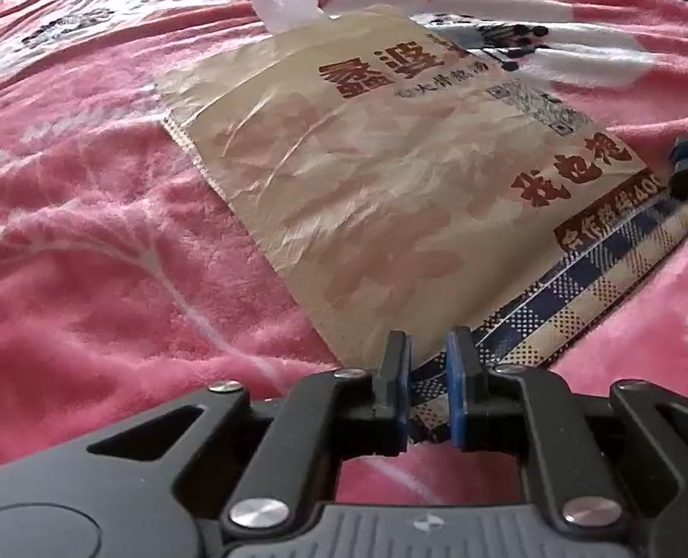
From the camera, how far is the point at (420, 449) in cm? A rough figure will do. Digits only. Answer: 13
How far into the scene is the point at (24, 308), counting from the camera in cm? A rough figure will do. Digits only. Answer: 19
Which of the point at (164, 180) and the point at (510, 275) is the camera farther from? Answer: point at (164, 180)
i need the depth for the point at (31, 152)
Give it in cm. A rough figure will do. Digits only. Answer: 28
Is the point at (399, 413) further away from the camera than the point at (475, 7)? Write 1 for yes and 0 for no. Answer: 0
